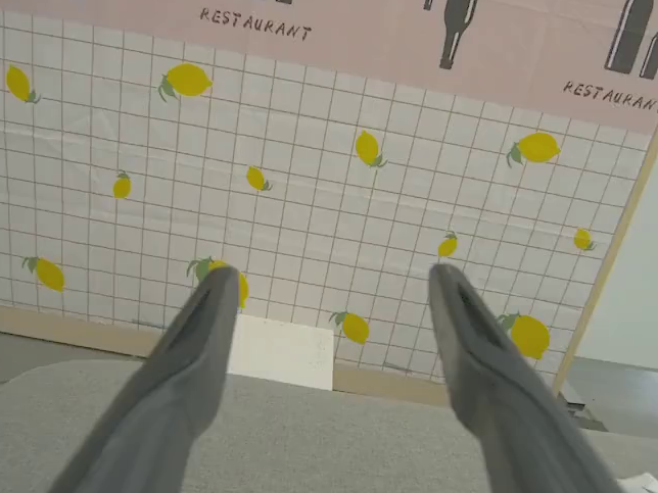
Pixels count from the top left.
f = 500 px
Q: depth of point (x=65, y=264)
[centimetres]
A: 92.9
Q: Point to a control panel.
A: Not in the image.
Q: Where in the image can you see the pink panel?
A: (x=255, y=23)
